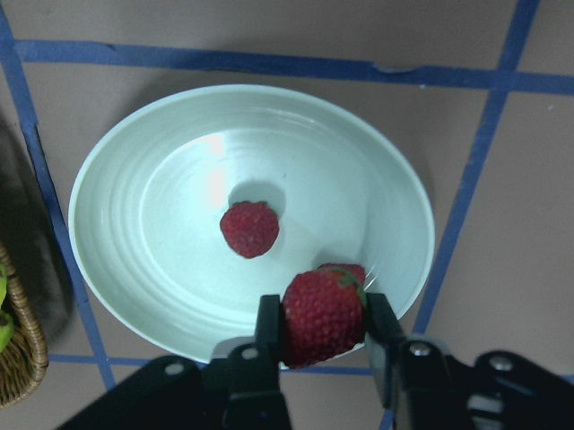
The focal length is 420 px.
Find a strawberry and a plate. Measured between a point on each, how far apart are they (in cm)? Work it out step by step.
Strawberry: pixel (249, 224), depth ≈ 21.4 cm
Plate: pixel (156, 185), depth ≈ 22.4 cm
Offset across the image ≈ 5.5 cm
Depth offset = 22.4 - 21.4 = 1.0 cm
Total distance = √(offset across the image² + depth offset²) = √(5.5² + 1.0²) = 5.6 cm
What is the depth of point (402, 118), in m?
0.21
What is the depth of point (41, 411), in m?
0.37
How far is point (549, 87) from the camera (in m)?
0.20
